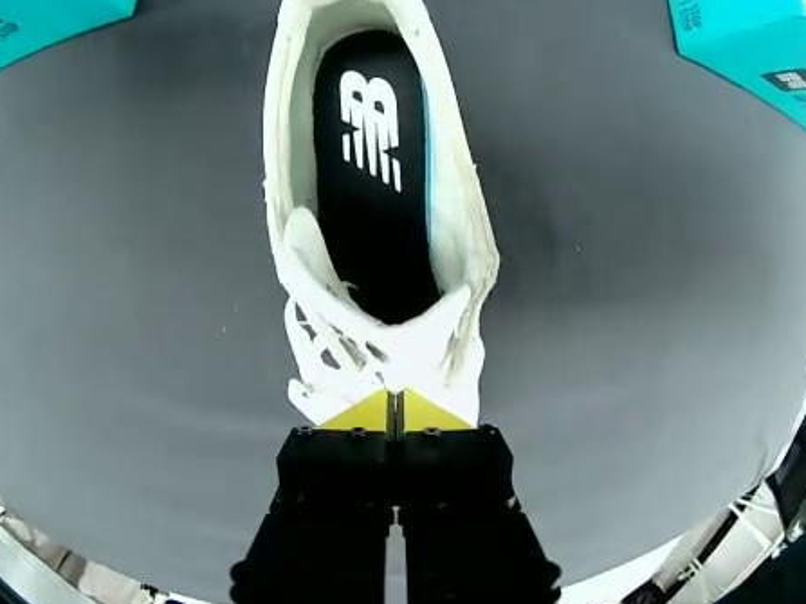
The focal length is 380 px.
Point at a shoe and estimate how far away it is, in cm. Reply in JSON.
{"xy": [383, 247], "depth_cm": 19.2}
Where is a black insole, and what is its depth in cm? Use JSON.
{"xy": [366, 87], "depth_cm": 17.1}
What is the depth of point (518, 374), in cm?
25.5
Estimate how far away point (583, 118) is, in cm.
22.4
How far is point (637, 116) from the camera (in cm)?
22.7
